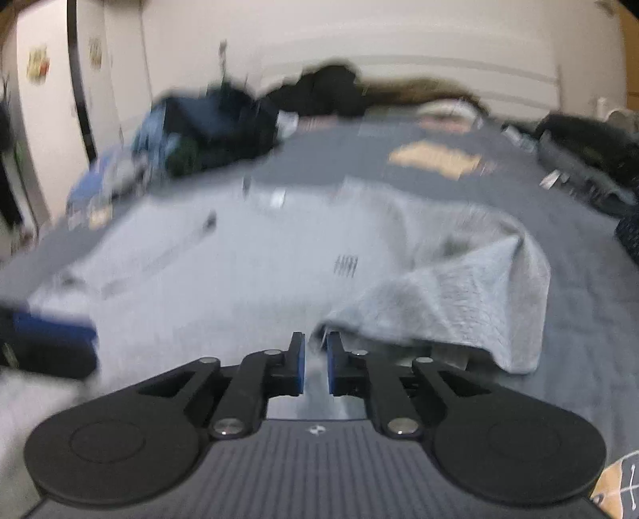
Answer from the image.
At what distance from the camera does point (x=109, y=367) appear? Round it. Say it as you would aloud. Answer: Twenty centimetres.
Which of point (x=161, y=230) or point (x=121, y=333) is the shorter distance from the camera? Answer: Point (x=121, y=333).
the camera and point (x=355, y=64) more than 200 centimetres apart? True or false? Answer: False.
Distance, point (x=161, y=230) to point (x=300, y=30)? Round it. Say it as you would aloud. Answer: One hundred fifty-nine centimetres.
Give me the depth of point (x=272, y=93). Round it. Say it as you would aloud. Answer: One hundred twenty-six centimetres.
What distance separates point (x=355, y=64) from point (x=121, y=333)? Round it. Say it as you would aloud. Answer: One hundred sixty-three centimetres.
